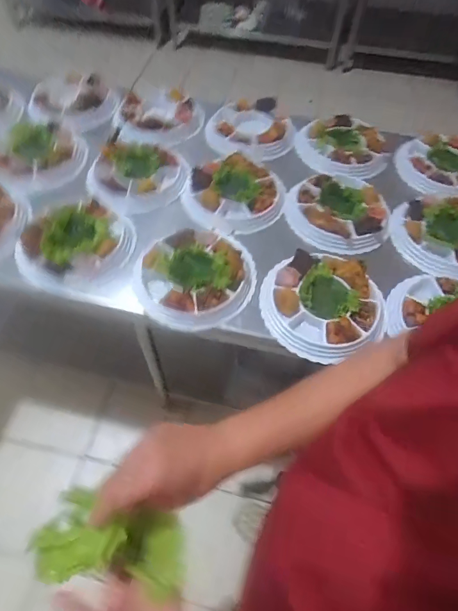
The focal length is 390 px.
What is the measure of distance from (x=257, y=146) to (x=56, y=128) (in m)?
0.498

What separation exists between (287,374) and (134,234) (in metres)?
0.641

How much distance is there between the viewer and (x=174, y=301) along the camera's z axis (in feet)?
2.263

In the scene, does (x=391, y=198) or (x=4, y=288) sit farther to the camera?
(x=391, y=198)

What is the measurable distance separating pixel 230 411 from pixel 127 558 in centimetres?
94.7

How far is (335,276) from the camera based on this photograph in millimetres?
730

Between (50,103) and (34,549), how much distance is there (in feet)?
3.347

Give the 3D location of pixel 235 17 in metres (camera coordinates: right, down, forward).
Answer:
(0.039, -1.736, 2.301)

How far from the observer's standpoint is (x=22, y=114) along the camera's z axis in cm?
101.5

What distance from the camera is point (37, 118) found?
100.8 centimetres

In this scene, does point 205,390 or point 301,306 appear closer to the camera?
point 301,306

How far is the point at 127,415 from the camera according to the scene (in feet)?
4.561

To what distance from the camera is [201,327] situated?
704 mm

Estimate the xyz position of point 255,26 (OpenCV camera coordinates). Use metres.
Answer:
(0.164, -1.699, 2.324)

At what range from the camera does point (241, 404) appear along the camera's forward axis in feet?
4.151

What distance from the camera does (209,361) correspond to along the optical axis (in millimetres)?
1199

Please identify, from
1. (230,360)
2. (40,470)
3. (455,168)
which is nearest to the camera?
(455,168)

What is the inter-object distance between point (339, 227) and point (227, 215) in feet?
0.777

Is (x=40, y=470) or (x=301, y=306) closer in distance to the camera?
(x=301, y=306)

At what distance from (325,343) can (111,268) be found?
16.78 inches

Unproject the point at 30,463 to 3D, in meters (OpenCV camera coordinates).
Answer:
(-0.675, 0.537, 1.328)

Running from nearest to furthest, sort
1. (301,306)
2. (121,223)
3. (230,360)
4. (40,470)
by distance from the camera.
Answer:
(301,306), (121,223), (230,360), (40,470)

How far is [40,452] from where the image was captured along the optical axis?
1.349m
